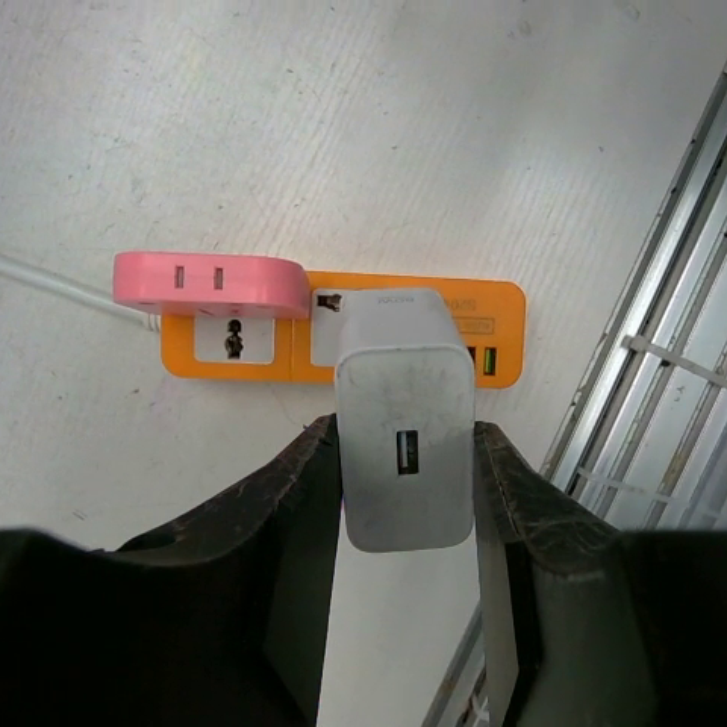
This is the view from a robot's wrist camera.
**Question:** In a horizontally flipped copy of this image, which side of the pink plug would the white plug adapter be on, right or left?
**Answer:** left

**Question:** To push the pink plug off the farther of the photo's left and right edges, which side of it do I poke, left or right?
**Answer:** left

